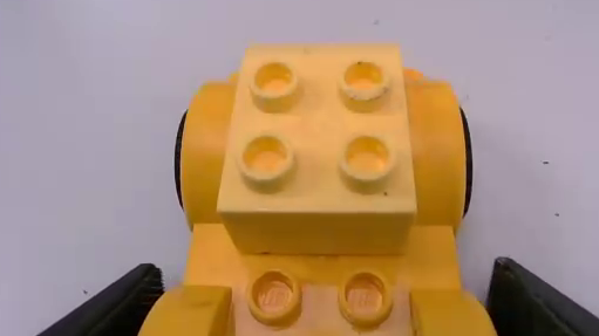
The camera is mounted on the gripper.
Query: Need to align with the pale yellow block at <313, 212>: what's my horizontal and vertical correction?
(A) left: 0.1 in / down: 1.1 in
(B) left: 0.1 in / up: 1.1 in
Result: (B)
